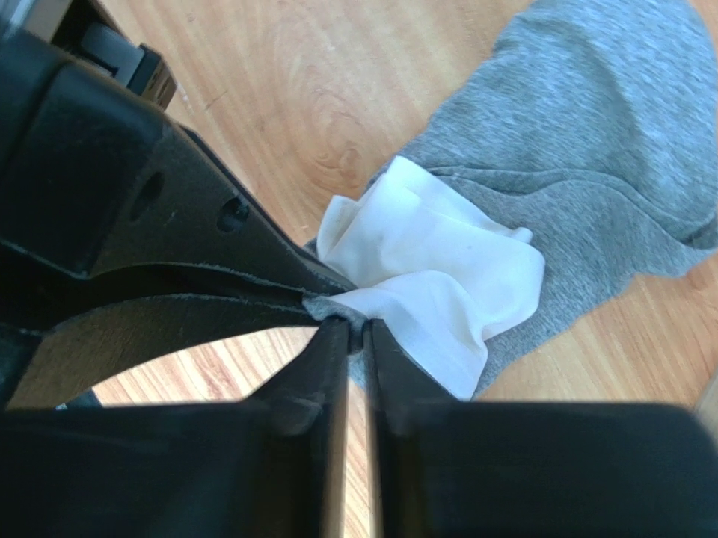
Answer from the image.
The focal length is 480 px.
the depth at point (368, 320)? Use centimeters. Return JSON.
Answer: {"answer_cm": 13.3}
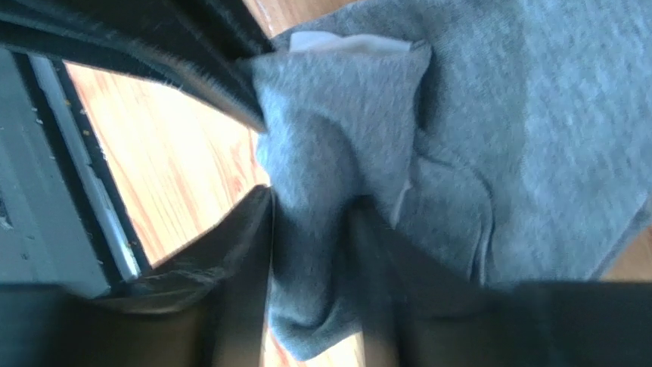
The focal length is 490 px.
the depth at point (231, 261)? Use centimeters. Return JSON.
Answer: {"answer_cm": 9.1}
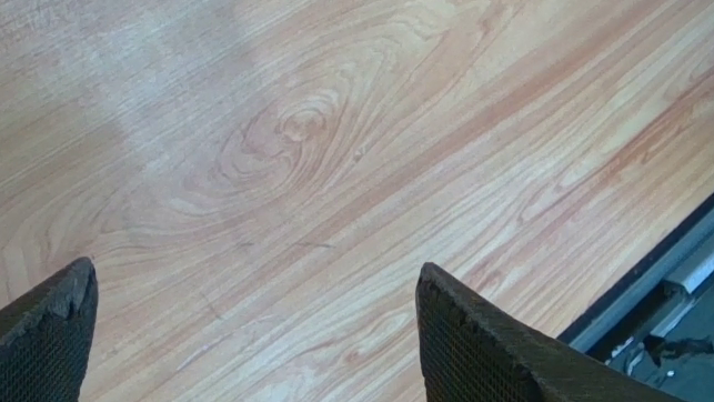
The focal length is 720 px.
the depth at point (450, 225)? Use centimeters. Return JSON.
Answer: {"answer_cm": 28.2}
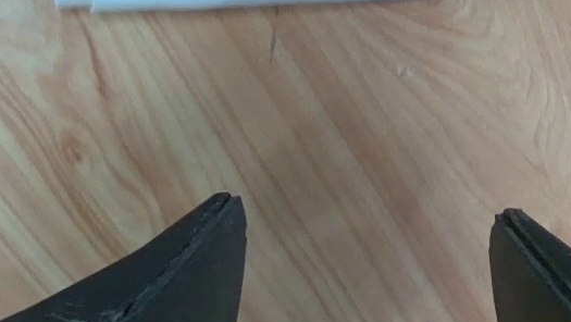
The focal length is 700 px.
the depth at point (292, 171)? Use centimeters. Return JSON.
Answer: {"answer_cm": 16.8}
